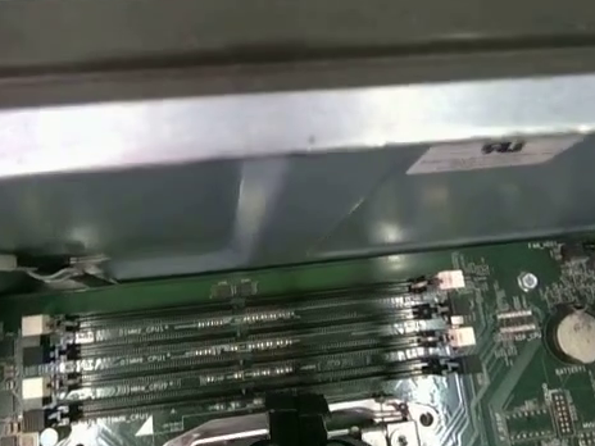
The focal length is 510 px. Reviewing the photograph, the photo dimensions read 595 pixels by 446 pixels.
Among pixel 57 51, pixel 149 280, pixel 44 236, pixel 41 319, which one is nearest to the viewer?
pixel 57 51

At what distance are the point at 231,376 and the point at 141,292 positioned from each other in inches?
1.82

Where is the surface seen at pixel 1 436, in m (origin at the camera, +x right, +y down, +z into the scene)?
(-0.105, 0.076, 0.172)

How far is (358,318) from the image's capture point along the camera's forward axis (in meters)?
0.20

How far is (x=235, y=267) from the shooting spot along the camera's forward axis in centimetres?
19.0

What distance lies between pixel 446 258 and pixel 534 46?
0.502 feet

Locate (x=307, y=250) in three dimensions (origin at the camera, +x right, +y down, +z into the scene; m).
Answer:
(0.003, 0.010, 0.178)

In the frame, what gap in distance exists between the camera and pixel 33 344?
16.6 cm

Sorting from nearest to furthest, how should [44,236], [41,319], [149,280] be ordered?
[44,236] → [41,319] → [149,280]

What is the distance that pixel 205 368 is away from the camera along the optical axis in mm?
187

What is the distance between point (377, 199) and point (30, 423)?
13.3 centimetres

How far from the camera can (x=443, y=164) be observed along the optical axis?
0.10 m

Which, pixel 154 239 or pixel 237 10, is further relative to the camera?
pixel 154 239

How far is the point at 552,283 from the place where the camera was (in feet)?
0.71

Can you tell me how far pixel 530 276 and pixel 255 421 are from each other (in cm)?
12.5

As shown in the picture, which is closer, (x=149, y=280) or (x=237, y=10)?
(x=237, y=10)

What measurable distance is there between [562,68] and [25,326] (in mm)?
170

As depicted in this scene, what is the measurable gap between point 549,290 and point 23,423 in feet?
0.67

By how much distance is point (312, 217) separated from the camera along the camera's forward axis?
0.447 feet

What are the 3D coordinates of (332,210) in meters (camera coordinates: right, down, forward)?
(0.009, -0.003, 0.131)

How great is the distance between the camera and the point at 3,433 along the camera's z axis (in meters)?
0.17

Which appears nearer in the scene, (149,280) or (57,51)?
(57,51)

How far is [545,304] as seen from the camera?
215 mm
